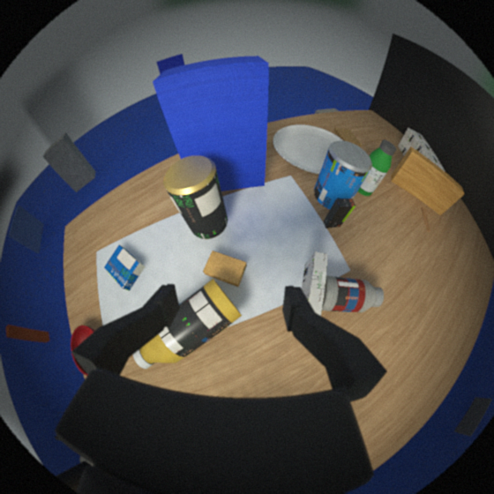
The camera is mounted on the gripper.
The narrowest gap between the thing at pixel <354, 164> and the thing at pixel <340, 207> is 0.017 m.
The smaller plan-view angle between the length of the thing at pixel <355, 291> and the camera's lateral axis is 9°.
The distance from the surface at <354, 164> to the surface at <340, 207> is 0.067 m.
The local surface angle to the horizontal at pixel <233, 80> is 90°.
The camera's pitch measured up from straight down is 23°.
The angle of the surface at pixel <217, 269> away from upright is 90°.
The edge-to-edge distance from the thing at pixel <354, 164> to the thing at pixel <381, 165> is 0.034 m.
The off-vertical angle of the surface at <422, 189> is 0°.
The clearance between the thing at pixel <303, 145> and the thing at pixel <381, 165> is 0.025 m.
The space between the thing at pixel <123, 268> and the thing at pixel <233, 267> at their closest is 0.110 m.
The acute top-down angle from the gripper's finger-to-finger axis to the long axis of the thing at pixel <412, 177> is 27°.
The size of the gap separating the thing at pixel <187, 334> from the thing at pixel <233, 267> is 0.007 m.
